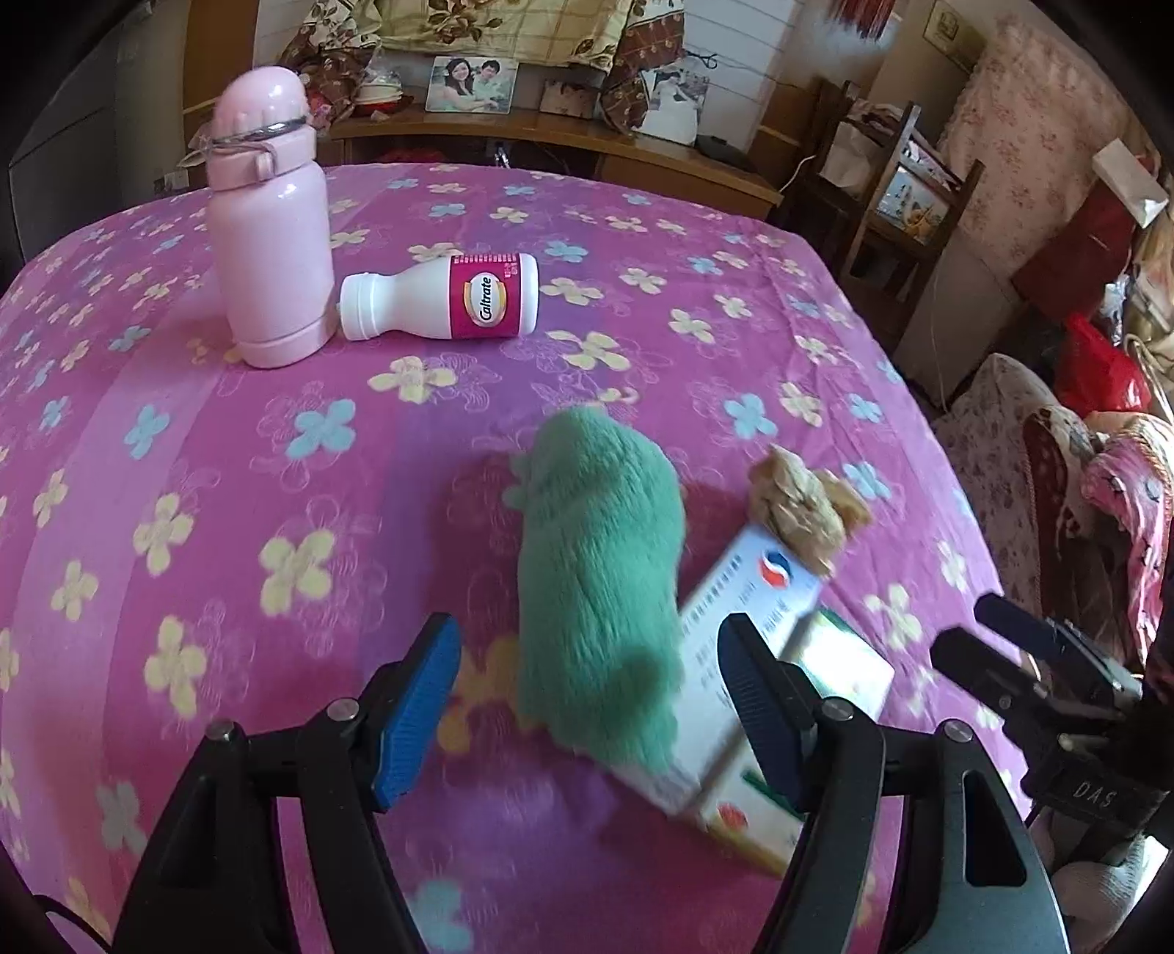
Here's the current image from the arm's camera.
Scanning this photo from bottom to top, which do you reach first, the green plush toy seen at (596, 498) or the pink flask seen at (266, 210)? -> the green plush toy
Hit the pink flask seen at (266, 210) from its left side, as seen in the image: would it move toward the picture's middle? -> yes
The pink flask seen at (266, 210) lands on which side, right or left, if the image is flipped top-to-bottom? -> left
If you spun the picture half a turn, which of the green plush toy seen at (596, 498) or the pink flask seen at (266, 210) would sit higher in the frame? -> the green plush toy
